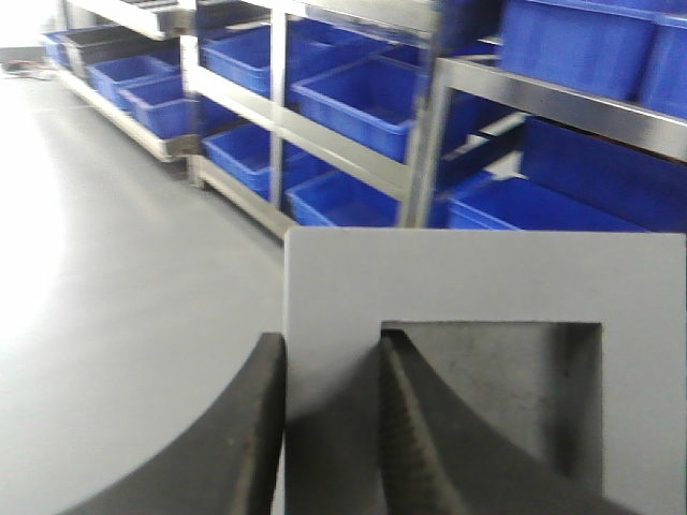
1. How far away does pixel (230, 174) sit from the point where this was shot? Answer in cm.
About 226.4 cm from the camera.
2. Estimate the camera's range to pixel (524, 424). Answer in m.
0.138 m, roughly.
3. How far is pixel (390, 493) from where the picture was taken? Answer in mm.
That's 110 mm.
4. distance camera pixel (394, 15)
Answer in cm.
Maybe 130.1 cm.
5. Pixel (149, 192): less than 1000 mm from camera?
No
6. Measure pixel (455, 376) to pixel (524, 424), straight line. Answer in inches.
Straight line: 1.0 in.
